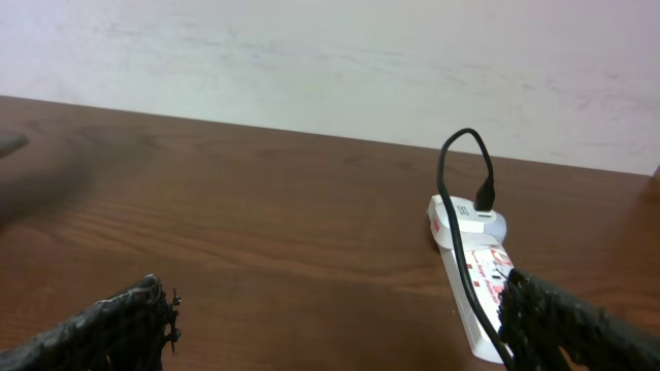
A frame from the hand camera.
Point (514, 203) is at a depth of 44.5 centimeters.
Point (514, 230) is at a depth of 39.6 centimeters.
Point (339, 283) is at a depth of 31.1 centimeters.
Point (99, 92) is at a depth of 61.1 centimeters.
